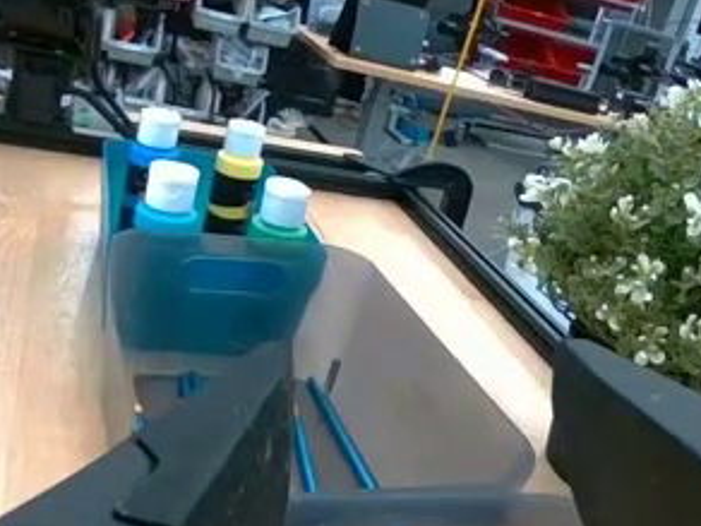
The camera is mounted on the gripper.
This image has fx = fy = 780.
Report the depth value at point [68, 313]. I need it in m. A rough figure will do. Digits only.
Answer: 0.45
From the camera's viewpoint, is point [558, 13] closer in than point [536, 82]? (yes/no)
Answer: no
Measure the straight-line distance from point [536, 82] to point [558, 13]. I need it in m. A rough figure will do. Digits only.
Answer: 1.48
